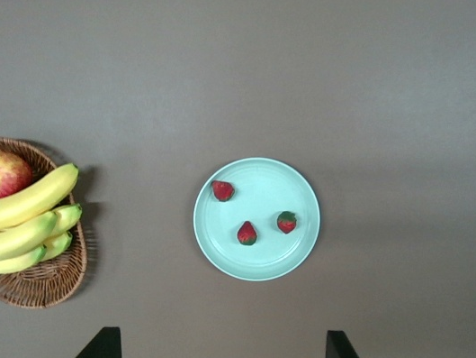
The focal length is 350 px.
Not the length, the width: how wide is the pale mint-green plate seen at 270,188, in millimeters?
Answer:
199mm
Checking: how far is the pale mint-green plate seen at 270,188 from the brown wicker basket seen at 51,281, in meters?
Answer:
0.403m
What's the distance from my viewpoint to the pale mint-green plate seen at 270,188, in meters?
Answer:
0.560m
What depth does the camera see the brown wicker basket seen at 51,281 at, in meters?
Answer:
0.590m
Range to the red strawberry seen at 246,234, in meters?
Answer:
0.549m
